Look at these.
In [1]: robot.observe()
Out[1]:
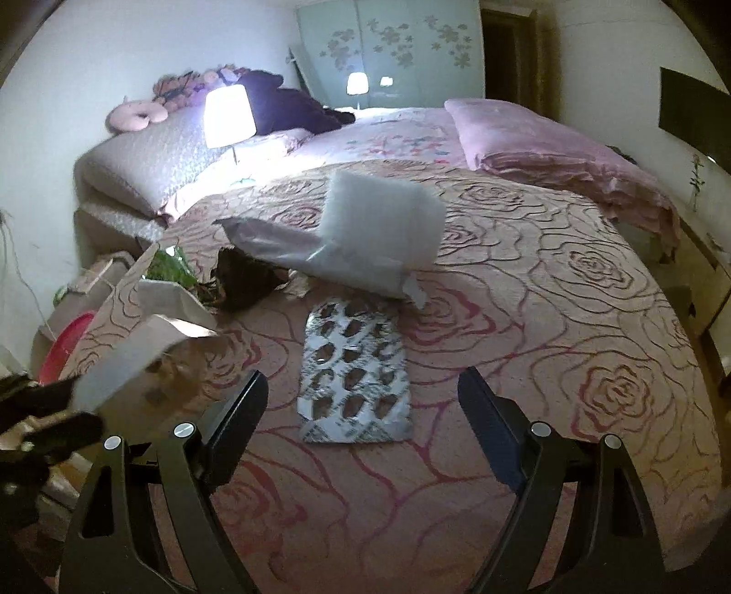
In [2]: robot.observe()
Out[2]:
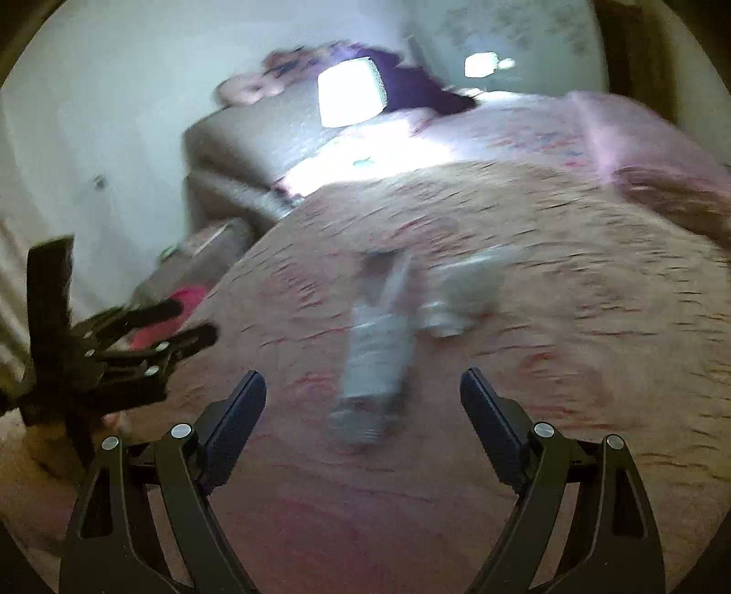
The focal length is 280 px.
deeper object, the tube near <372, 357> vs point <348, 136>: point <348, 136>
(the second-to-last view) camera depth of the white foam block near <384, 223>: 147 millimeters
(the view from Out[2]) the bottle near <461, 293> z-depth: 179 millimeters
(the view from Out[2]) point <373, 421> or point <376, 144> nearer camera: point <373, 421>
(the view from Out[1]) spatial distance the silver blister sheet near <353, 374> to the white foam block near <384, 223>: 82 millimeters
